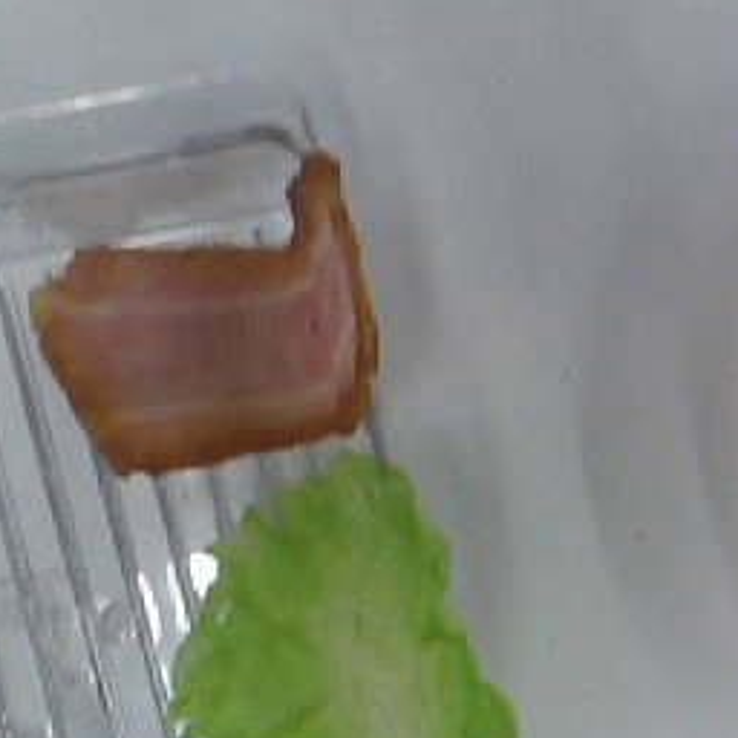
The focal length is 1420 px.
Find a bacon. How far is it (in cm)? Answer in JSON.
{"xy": [194, 356], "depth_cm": 29.9}
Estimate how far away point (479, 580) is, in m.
0.316
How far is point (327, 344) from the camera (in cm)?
27.5
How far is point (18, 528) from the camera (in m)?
0.306
